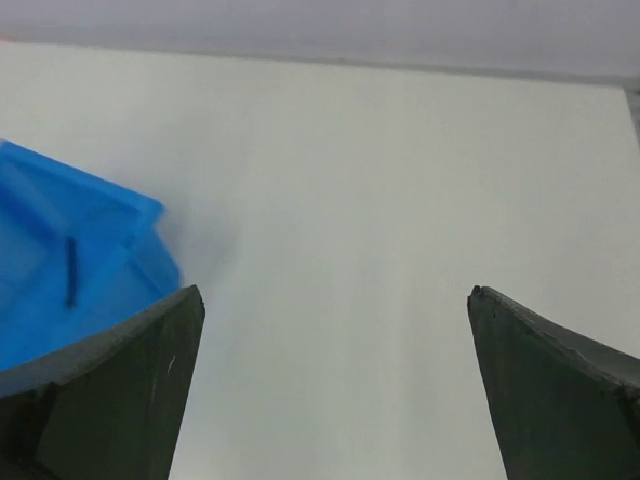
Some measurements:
Operator: If you measured from the camera, how much farther would the surface at <96, 78> be than the surface at <341, 268>, in m? Use a full sentence.
Robot: Subtracting the depth of the surface at <341, 268> from that of the surface at <96, 78> gives 0.12 m.
Operator: Looking at this photo, is the surface at <267, 285> farther from the camera than the surface at <14, 186>? Yes or no?
Robot: Yes
Operator: Work out how far the surface at <332, 55> is from the camera's viewpoint. Report lengths in m. Use a full sentence.
Robot: Measured from the camera, the surface at <332, 55> is 0.55 m away.
Operator: Estimate depth: the surface at <247, 7>. Report lengths in m. Use a full sentence.
Robot: From the lens, the surface at <247, 7> is about 0.51 m away.
